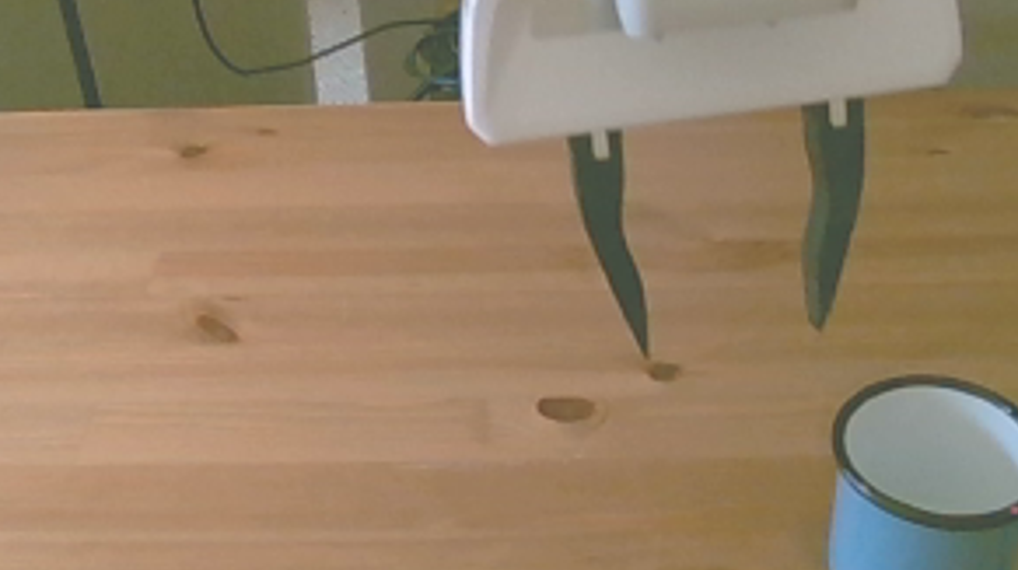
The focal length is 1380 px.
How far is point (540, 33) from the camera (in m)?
0.531
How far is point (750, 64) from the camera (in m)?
0.541
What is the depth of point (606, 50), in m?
0.535
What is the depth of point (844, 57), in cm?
54.4
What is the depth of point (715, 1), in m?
0.535
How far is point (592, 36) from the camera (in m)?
0.533
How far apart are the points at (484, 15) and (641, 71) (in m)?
0.066
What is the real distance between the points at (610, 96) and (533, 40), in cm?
3.8
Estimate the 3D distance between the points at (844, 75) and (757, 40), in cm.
3.9
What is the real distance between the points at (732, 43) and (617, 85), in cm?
4.8
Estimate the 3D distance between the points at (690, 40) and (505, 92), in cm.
7.5
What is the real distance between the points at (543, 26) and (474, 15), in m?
0.028
